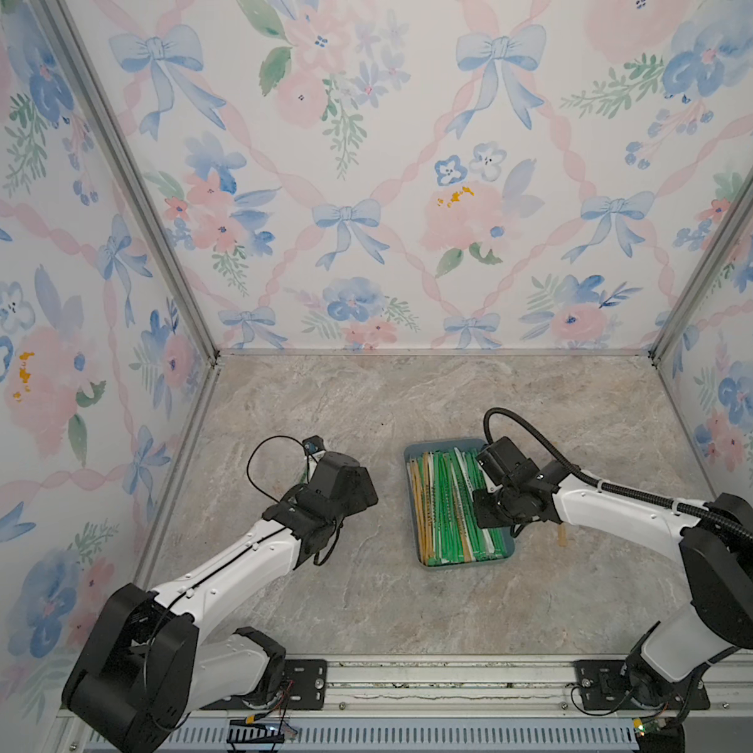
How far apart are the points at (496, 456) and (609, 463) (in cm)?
43.7
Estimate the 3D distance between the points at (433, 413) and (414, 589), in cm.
41.0
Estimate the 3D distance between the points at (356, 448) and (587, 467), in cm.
50.6
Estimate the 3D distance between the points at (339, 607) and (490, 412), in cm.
44.0
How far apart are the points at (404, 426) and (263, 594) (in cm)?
45.7
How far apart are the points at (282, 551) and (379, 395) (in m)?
0.616
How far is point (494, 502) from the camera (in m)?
0.793
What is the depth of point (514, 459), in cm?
72.2
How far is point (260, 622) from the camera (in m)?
0.821
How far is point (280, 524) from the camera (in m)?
0.604
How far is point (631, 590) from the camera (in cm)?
85.9
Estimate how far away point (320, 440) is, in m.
0.805
